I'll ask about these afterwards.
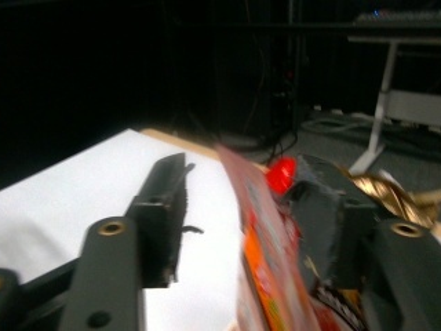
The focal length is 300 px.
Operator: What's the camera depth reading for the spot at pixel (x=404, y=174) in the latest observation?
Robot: 1.60m
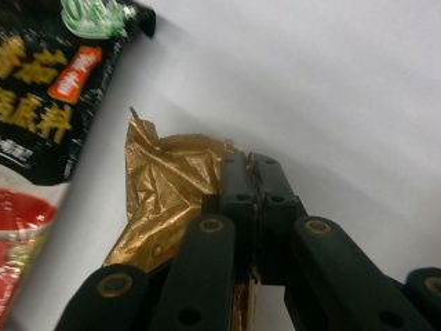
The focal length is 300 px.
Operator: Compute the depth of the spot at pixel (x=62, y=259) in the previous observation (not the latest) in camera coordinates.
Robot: 0.45m
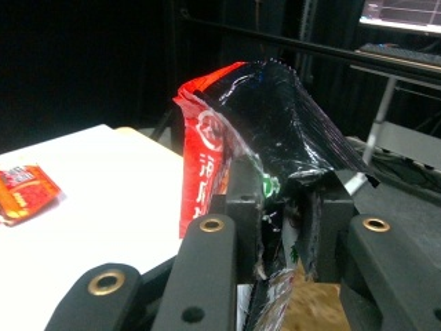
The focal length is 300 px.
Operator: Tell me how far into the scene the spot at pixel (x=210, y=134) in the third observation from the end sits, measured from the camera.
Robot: 1.85m
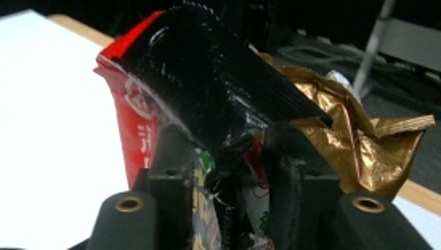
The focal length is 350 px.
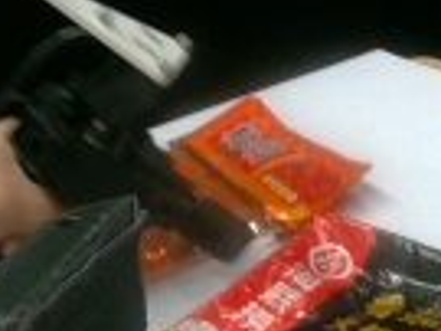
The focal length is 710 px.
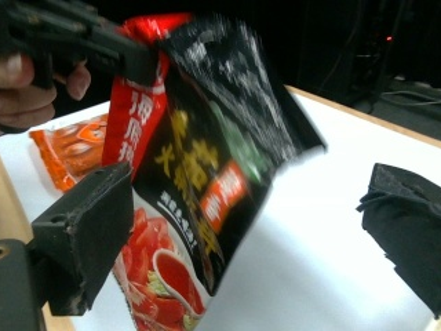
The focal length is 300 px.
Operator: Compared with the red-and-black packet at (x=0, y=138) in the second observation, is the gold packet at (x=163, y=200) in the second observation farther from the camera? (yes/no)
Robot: no
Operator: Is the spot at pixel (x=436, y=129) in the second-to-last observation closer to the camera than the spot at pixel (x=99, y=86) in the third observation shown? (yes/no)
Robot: yes
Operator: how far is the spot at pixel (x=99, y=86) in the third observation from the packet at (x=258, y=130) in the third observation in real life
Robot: 1.51m
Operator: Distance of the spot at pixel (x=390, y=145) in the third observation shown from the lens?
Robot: 1.55m
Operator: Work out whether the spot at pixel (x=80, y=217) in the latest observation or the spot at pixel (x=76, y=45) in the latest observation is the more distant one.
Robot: the spot at pixel (x=76, y=45) in the latest observation
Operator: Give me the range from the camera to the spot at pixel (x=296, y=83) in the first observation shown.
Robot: 1.68m
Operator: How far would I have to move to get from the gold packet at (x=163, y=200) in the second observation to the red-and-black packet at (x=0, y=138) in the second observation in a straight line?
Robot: 0.10m
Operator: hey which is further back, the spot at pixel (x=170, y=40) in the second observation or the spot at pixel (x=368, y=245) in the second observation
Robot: the spot at pixel (x=170, y=40) in the second observation
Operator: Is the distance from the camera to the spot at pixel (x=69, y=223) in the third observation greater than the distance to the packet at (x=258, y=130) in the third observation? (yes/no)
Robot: yes
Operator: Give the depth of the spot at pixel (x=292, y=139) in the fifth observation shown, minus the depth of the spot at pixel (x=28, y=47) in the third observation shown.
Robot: -0.59m
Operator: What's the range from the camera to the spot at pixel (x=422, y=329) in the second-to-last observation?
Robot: 0.34m
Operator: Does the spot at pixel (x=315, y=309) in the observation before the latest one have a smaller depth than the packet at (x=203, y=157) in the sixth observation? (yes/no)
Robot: no
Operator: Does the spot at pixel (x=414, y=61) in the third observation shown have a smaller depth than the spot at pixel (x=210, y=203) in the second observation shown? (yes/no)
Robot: no
